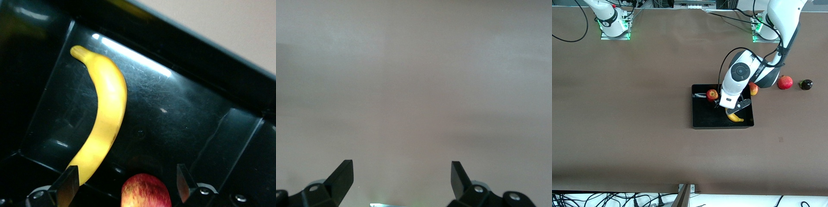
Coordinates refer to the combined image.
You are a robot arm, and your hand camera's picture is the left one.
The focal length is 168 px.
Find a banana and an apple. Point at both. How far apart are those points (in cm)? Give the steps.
Banana: at (105, 117), depth ≈ 20.0 cm
Apple: at (145, 191), depth ≈ 19.8 cm
Offset in the image plane ≈ 10.0 cm
Depth offset = 20.0 - 19.8 = 0.2 cm
Total distance = sqrt(offset in the image plane^2 + depth offset^2) = sqrt(10.0^2 + 0.2^2) = 10.0 cm
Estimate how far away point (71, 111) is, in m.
0.239
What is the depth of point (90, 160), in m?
0.209
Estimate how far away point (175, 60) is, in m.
0.216
